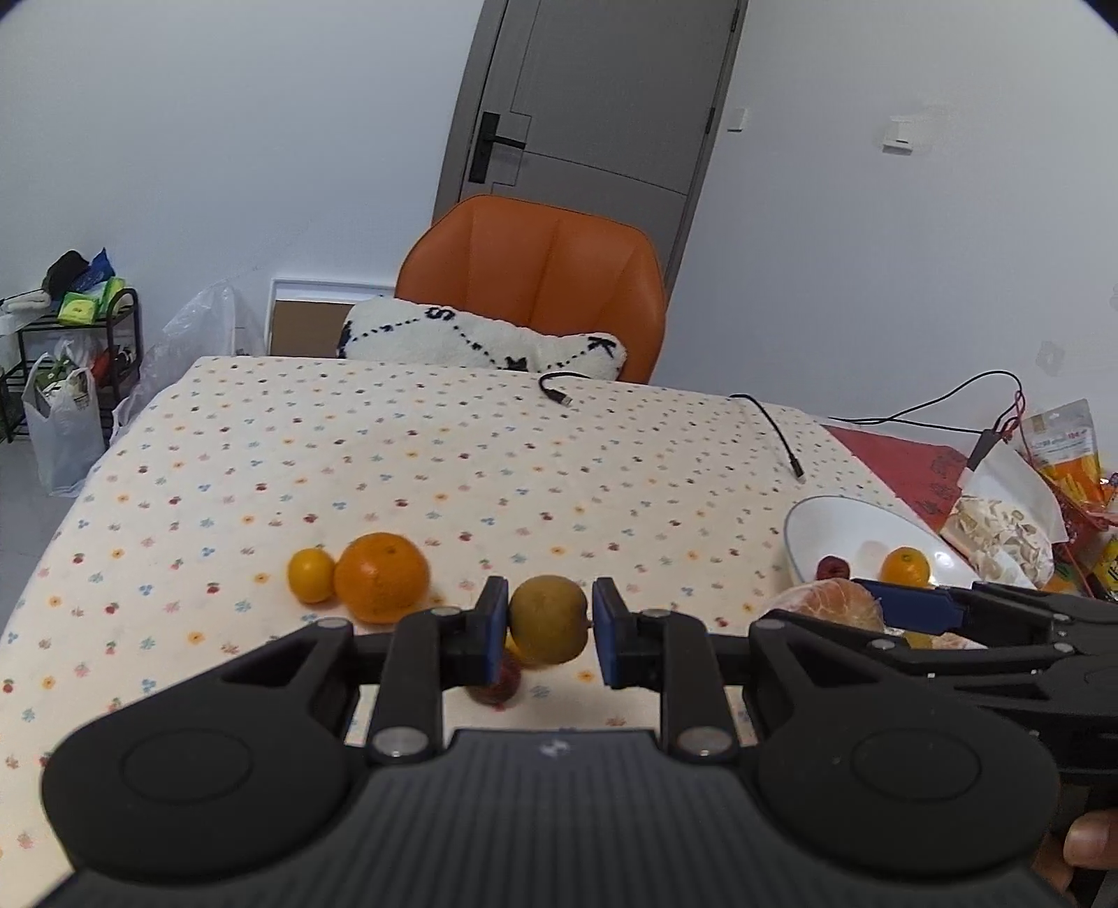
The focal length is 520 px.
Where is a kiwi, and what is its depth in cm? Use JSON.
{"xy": [549, 632], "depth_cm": 13.0}
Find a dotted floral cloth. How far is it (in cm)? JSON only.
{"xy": [665, 493], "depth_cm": 38.4}
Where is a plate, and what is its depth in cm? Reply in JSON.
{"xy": [856, 531], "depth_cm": 35.1}
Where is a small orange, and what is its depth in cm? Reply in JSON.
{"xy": [382, 575], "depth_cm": 20.8}
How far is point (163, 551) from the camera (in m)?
0.213
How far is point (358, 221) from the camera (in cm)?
142.0
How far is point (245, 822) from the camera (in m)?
0.039
